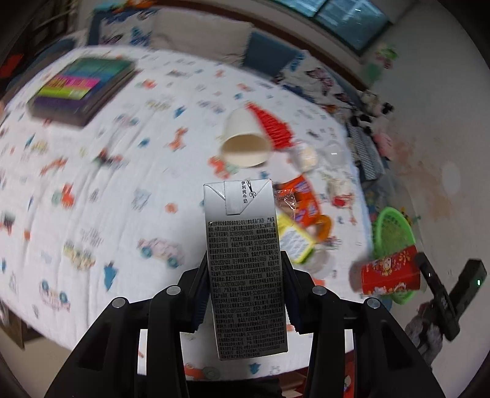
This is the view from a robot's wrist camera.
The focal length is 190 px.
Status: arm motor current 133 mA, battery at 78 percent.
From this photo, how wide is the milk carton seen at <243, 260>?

4.0cm

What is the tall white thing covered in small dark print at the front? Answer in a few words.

A drink carton

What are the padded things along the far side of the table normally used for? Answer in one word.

Sitting

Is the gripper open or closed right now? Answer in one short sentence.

The gripper is open, with its fingers spread apart around the carton.

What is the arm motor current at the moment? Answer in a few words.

133 mA

